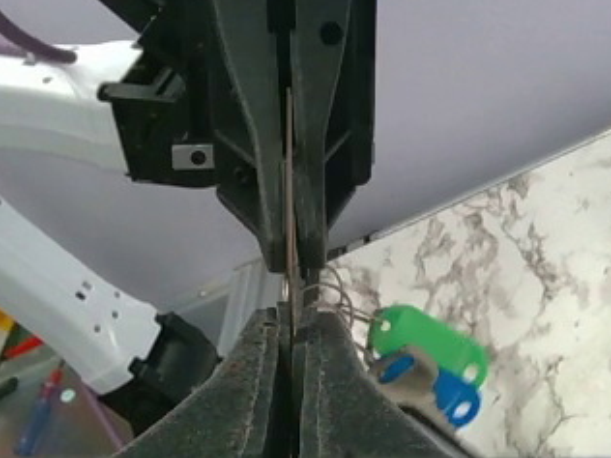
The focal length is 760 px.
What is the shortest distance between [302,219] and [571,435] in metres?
0.35

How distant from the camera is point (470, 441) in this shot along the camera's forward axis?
538 millimetres

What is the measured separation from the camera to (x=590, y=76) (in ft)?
2.43

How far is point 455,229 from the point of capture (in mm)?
736

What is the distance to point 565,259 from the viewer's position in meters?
0.62

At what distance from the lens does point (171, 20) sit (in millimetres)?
355

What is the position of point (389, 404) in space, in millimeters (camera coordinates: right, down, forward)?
(10, 22, 94)

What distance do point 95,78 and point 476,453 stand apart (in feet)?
1.07

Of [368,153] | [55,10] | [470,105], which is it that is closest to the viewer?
[368,153]

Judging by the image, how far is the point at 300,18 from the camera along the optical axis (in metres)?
0.25

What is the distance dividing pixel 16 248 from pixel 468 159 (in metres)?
0.47

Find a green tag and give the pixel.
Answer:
(424, 335)

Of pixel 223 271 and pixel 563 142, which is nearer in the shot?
pixel 563 142

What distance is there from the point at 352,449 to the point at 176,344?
535 millimetres

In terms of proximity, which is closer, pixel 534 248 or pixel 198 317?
pixel 534 248

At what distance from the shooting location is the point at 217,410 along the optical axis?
0.09 m

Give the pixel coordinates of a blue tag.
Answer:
(443, 389)

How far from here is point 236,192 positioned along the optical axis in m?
0.28

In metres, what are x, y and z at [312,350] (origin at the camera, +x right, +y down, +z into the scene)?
(0.001, 0.019, 0.116)
